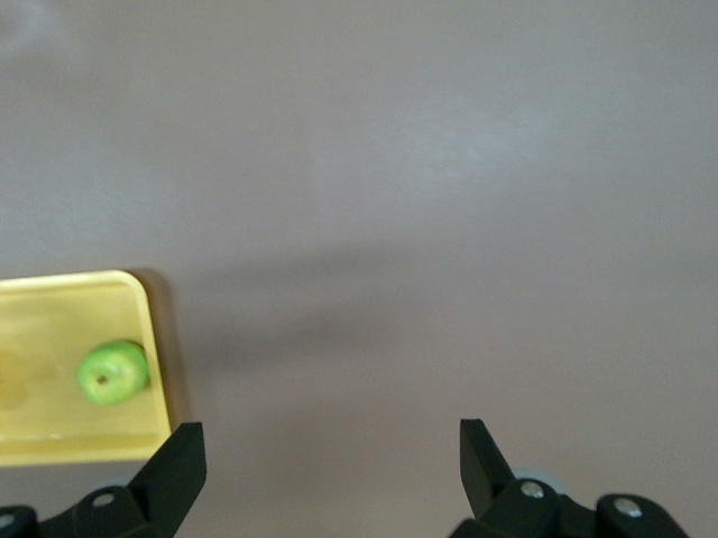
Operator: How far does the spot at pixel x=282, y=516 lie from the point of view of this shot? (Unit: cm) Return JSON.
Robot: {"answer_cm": 63.1}
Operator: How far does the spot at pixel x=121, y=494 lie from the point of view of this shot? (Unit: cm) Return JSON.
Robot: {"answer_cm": 10.5}
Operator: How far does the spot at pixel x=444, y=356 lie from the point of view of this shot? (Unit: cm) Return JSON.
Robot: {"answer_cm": 56.7}
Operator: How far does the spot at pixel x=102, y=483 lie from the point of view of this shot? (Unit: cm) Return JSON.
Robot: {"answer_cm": 64.7}
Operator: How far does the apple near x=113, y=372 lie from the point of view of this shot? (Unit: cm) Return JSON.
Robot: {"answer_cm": 53.8}
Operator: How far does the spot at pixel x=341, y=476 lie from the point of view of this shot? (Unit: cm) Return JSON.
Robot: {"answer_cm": 61.1}
